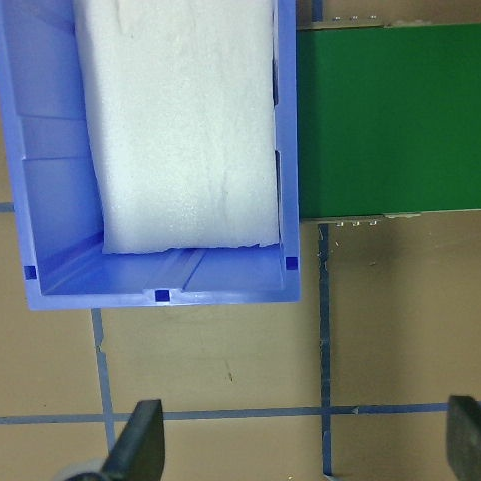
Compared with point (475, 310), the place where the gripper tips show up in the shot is lower.
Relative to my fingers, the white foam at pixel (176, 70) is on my left.
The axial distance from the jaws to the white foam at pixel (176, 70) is 26.8 cm.
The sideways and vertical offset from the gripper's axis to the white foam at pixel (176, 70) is 9.2 cm to the left and 17.9 cm up.
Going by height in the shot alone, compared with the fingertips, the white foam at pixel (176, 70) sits higher.
